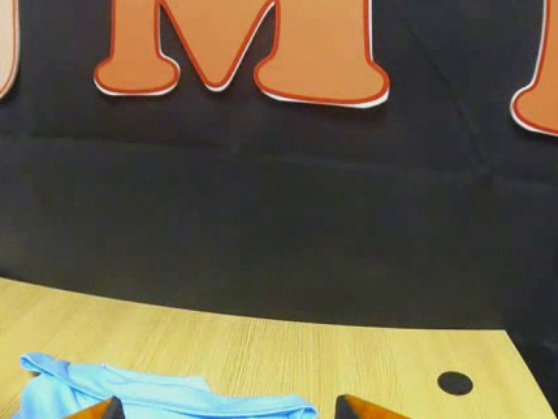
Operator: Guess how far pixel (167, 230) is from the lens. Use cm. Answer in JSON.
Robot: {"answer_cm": 55.3}
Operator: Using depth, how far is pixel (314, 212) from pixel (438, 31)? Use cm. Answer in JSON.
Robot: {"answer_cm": 28.5}
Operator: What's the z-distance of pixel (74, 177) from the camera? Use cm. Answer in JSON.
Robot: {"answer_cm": 53.6}
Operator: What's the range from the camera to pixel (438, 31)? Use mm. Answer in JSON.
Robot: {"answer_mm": 393}
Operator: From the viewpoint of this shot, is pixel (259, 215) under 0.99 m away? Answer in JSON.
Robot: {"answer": true}
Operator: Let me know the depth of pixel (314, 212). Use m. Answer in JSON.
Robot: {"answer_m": 0.510}
